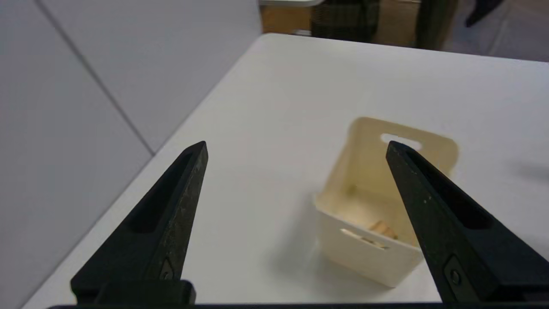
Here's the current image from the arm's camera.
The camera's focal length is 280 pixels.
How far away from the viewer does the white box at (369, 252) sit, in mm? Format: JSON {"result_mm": 250}
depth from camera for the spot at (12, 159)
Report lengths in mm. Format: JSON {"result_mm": 288}
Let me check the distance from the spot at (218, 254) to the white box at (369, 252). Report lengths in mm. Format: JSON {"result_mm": 188}
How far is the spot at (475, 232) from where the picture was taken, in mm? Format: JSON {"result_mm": 74}
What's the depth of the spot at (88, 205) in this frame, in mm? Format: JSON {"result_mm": 380}
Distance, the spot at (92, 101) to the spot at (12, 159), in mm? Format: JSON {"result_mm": 104}
